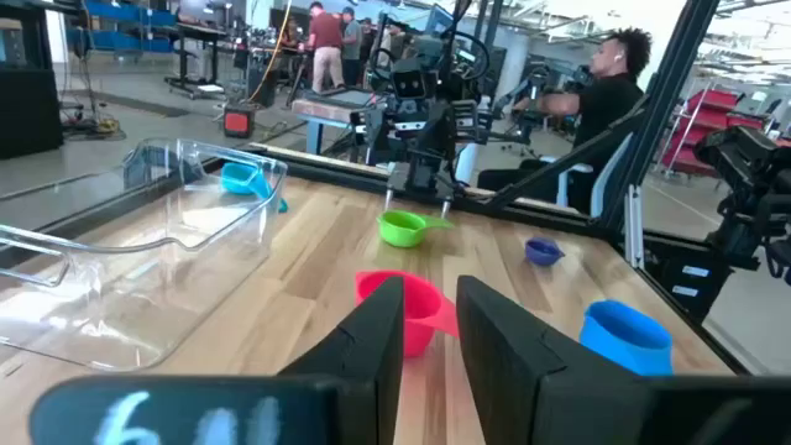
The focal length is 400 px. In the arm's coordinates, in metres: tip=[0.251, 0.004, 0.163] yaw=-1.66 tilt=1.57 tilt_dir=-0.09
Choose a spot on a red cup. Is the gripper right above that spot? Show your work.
Red cup: at (414, 307)
Spot straight below the gripper: below the image
Gap right in the image ≈ 0.029 m
Gap up in the image ≈ 0.234 m
Image right, in the arm's axes = (cos(yaw), sin(yaw)) = (cos(-1.66), sin(-1.66)) = (-0.089, -0.996)
Image up, in the arm's axes = (-sin(yaw), cos(yaw)) = (0.996, -0.089)
Move = gap right × image right + gap up × image up = 0.029 × (-0.089, -0.996) + 0.234 × (0.996, -0.089) = (0.230, -0.050) m
Goal = tip + move = (0.251, 0.004) + (0.230, -0.050) = (0.481, -0.046) m
Length of the move = √(0.230² + (-0.050)²) = 0.235 m
Lined up (within 0.02 m)? 0.235 ≥ 0.02, so no
